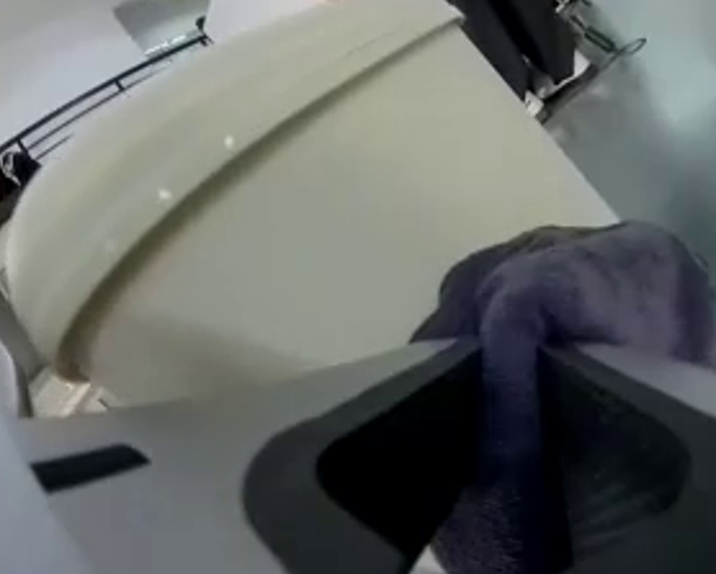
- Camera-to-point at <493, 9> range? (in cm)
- 101.6 cm.
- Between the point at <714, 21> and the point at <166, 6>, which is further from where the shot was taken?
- The point at <166, 6>.
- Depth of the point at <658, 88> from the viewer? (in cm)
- 60.1 cm.
